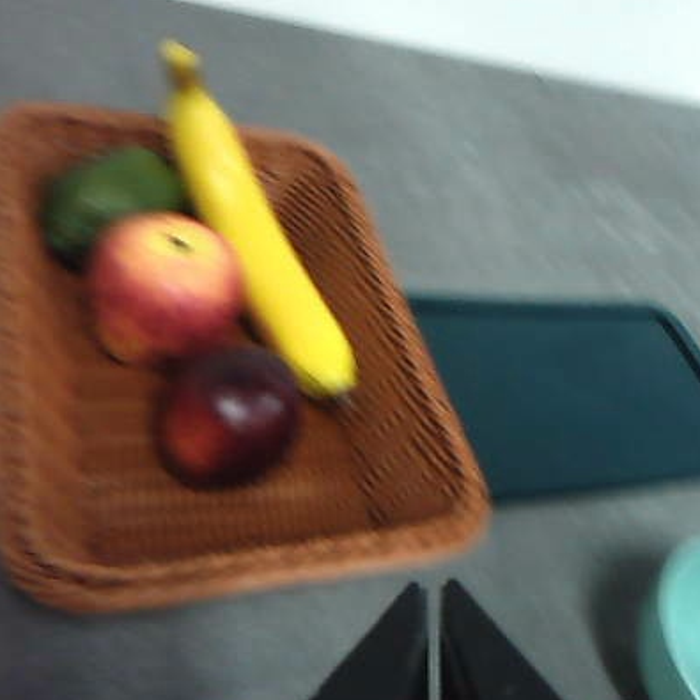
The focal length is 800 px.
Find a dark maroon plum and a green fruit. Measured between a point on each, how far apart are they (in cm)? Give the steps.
Dark maroon plum: at (229, 413), depth ~ 33.7 cm
Green fruit: at (108, 197), depth ~ 39.6 cm
Gap across the image ~ 12.9 cm
Depth gap = 39.6 - 33.7 = 5.9 cm
Straight-line distance = sqrt(gap across the image**2 + depth gap**2) = sqrt(12.9**2 + 5.9**2) = 14.2 cm
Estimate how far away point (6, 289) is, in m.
0.341
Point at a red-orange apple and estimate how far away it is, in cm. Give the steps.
Pixel: (160, 284)
Opposite edges: (91, 303), (234, 261)
Size in pixels = sqrt((234 - 91)**2 + (303 - 261)**2) = 149 px
Real size ~ 6.7 cm
Depth = focal length * real size / size in pixels = 800 * 6.7 / 149 = 36.0 cm
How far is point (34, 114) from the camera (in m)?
0.415
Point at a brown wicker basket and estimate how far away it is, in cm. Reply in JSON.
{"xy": [52, 431], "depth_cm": 33.4}
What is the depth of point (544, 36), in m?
0.827
